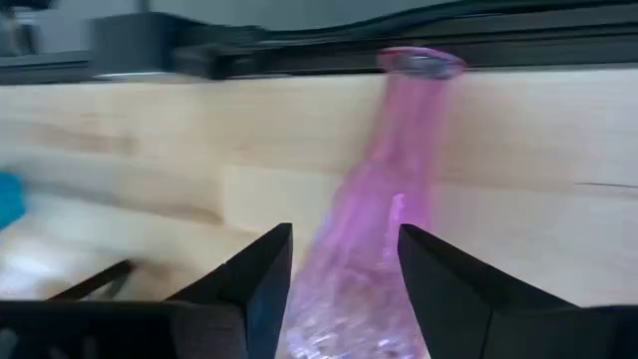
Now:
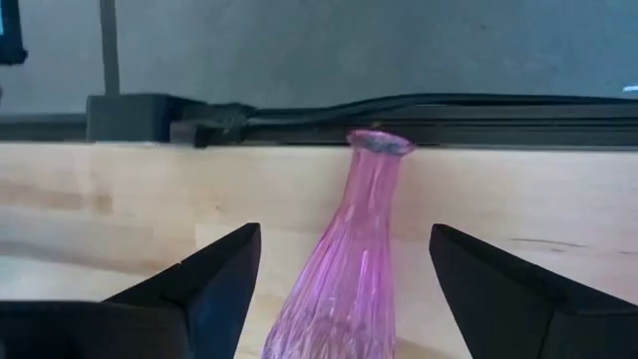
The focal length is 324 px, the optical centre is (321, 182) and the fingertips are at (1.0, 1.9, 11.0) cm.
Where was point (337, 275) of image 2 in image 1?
[364, 222]
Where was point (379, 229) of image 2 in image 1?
[416, 171]
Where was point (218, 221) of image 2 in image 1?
[244, 163]
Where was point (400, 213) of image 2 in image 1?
[444, 151]
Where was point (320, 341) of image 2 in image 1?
[346, 288]
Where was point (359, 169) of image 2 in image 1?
[395, 98]
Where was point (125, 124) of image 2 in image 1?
[125, 52]
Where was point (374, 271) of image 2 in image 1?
[408, 217]
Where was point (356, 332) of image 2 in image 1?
[386, 282]
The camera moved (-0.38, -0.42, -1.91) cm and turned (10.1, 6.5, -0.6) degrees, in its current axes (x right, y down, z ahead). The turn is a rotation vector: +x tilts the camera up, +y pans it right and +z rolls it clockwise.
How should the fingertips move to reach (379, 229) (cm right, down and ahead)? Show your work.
Same point in image 1: (416, 171)
Lens distortion: small
Without the rotation = (416, 171) rotated by (-10.1, -6.5, 0.6) degrees = (378, 229)
Disparity in x = 378 - 379 = -1 px, too small to triangulate
Depth ~ 16.3 cm
Right of the camera = (x - centre x) * depth / focal length = (379 - 321) * 16.3 / 324 = 2.9 cm
Down from the camera = (y - centre y) * depth / focal length = (229 - 182) * 16.3 / 324 = 2.4 cm
From the fingertips = (right, down, depth) - fingertips = (2.9, 2.4, 16.3) - (1.0, 1.9, 11.0) = (1.9, 0.5, 5.3) cm
Between the fingers? no
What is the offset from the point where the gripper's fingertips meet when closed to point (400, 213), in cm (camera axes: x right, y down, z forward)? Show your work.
Same point in image 1: (444, 151)
Lens distortion: small
Without the rotation = (444, 151) rotated by (-10.1, -6.5, 0.6) degrees = (403, 209)
Disparity in y = 209 - 213 = -4 px, too small to triangulate
Depth ~ 18.0 cm
Right of the camera = (x - centre x) * depth / focal length = (400 - 321) * 18.0 / 324 = 4.4 cm
Down from the camera = (y - centre y) * depth / focal length = (213 - 182) * 18.0 / 324 = 1.7 cm
From the fingertips = (right, down, depth) - fingertips = (4.4, 1.7, 18.0) - (1.0, 1.9, 11.0) = (3.4, -0.2, 7.0) cm
Between the fingers? no
